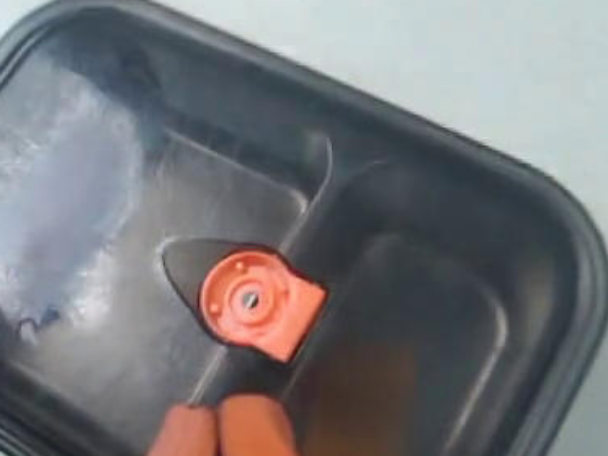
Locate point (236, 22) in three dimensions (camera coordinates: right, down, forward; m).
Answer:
(-0.029, -0.089, 0.349)

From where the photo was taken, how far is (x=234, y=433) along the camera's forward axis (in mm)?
103

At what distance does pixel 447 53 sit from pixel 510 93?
31 mm

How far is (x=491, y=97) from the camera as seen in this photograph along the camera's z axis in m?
0.331

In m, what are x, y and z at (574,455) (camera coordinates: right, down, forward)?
(0.091, 0.077, 0.286)

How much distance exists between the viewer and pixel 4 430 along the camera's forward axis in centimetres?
22.5

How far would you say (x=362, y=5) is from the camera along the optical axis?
349mm

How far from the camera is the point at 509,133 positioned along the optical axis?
1.065 ft

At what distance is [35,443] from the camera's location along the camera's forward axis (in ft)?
0.743

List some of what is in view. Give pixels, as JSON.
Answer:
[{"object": "lid", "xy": [72, 216]}]

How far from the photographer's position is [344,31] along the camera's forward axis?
0.345 metres

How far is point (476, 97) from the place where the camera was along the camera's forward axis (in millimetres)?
331
